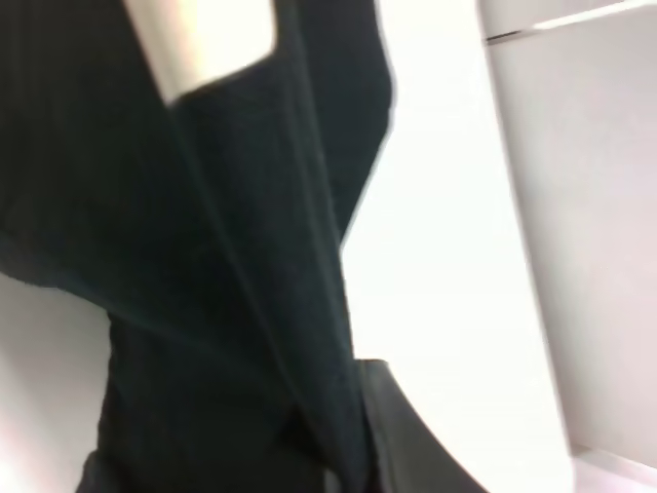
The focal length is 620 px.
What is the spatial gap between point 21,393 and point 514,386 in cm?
39.2

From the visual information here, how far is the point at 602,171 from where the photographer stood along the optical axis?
479 mm

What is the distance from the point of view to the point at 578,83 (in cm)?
46.2

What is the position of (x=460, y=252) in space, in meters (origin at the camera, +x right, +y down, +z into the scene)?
(0.101, 0.004, 0.486)

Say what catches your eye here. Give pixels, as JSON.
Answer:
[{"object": "cloth", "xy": [206, 258]}]

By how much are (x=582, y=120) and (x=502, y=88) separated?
7.0 centimetres

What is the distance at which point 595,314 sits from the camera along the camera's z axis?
540mm

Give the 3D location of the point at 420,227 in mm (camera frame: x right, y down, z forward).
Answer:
(65, -15, 456)

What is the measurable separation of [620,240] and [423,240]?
163mm

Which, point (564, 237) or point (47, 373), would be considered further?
point (564, 237)

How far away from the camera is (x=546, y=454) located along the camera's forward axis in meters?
0.577

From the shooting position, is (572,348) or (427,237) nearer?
(427,237)

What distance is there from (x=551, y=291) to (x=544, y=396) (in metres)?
0.096

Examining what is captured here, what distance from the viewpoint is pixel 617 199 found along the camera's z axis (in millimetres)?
481

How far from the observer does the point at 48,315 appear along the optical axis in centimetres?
30.1

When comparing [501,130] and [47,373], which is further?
[501,130]

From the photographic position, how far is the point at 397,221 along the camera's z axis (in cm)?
44.2

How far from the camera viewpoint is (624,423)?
22.38 inches
